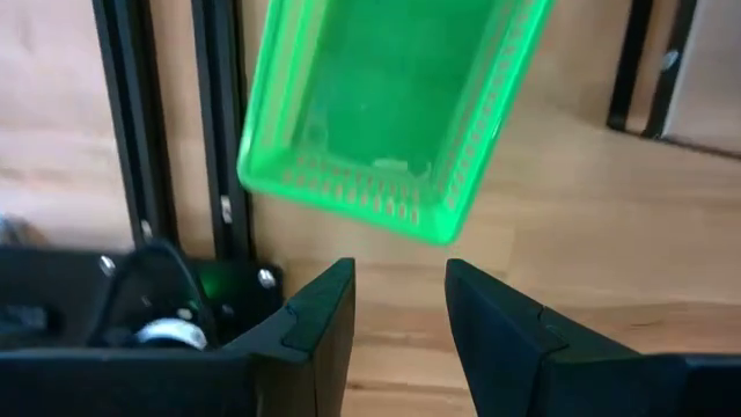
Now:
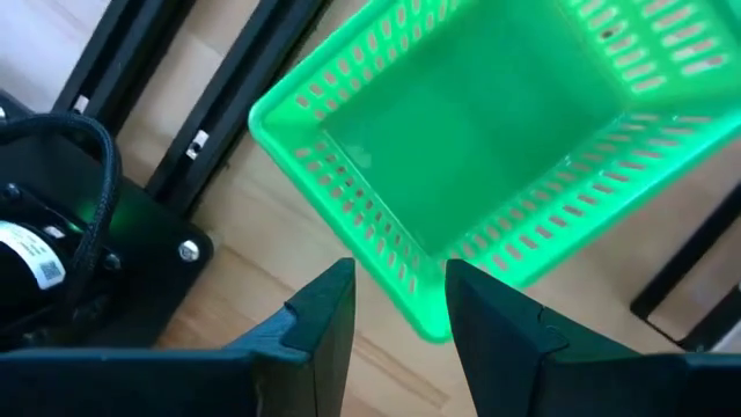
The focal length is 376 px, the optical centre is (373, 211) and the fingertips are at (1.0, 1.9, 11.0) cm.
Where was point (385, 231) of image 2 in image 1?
[379, 189]
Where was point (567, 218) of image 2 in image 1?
[495, 90]
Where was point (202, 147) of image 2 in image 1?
[230, 207]
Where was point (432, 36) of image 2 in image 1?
[324, 31]
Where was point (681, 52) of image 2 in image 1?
out of view
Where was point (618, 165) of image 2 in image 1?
[509, 36]
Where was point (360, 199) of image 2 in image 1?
[348, 178]
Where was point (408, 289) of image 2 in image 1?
[411, 220]
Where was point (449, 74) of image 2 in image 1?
[354, 50]
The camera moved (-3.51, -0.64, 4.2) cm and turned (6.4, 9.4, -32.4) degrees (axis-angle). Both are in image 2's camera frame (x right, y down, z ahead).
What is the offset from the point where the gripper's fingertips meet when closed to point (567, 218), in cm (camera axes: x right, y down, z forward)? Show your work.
Match in image 1: (495, 90)
Lens distortion: small
Corrected for the turn = (495, 90) rotated by (-6.4, -9.4, 32.4) degrees = (462, 199)
Disparity in x = 462 - 567 = -105 px
Pixels from centre = 462 - 373 = 89 px
Depth = (focal length × move right - pixels from centre × move ahead) / disparity = (376 × (-3.51) - 89 × 4.2) / (-105) = (-1319.76 - 373.8) / (-105) = -1693.56 / (-105) = 16.1 cm
Right of the camera = (x - centre x) × depth / focal length = (567 - 373) × 16.1 / 376 = 8.3 cm
Down from the camera = (y - centre y) × depth / focal length = (218 - 211) × 16.1 / 376 = 0.3 cm
Offset = (right, down, depth) - fingertips = (8.3, 0.3, 16.1) - (1.0, 1.9, 11.0) = (7.3, -1.6, 5.1) cm
Is that point where the fingertips would close? no
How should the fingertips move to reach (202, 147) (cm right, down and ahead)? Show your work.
Match in image 1: (230, 207)
Lens distortion: small
Corrected for the turn = (230, 207) rotated by (-6.4, -9.4, 32.4) degrees = (174, 149)
Disparity in x = 174 - 202 = -28 px
Pixels from centre = 174 - 373 = -199 px
Depth = (focal length × move right - pixels from centre × move ahead) / disparity = (376 × (-3.51) - (-199) × 4.2) / (-28) = (-1319.76 - (-835.8)) / (-28) = -483.96 / (-28) = 17.3 cm
Right of the camera = (x - centre x) × depth / focal length = (202 - 373) × 17.3 / 376 = -7.9 cm
Down from the camera = (y - centre y) × depth / focal length = (147 - 211) × 17.3 / 376 = -2.9 cm
Offset = (right, down, depth) - fingertips = (-7.9, -2.9, 17.3) - (1.0, 1.9, 11.0) = (-8.9, -4.8, 6.3) cm
Is that point where the fingertips would close? no
